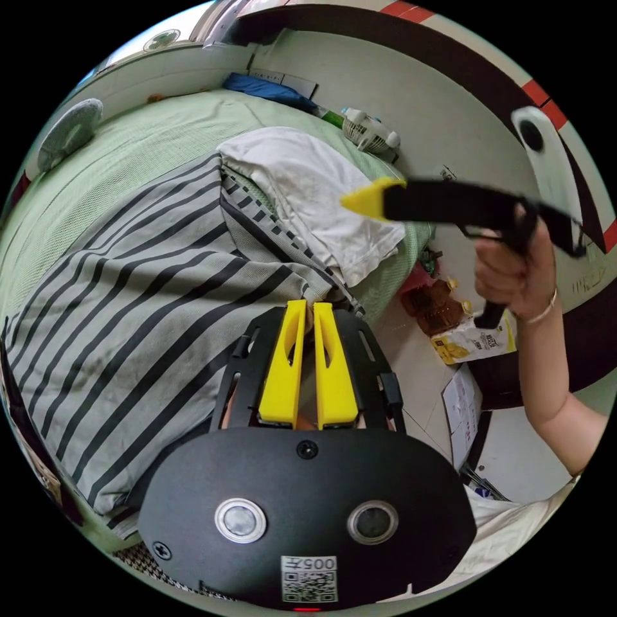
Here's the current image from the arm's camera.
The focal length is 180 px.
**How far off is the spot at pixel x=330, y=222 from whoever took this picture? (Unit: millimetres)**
244 millimetres.

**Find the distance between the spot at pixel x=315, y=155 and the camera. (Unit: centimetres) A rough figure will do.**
28 centimetres.

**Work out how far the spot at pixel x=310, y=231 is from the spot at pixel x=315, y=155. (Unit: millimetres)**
200 millimetres.

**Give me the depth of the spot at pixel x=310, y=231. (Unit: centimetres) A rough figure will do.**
23 centimetres.

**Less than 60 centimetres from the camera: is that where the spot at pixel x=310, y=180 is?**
Yes.

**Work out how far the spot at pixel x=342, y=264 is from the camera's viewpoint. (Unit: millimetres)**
240 millimetres.

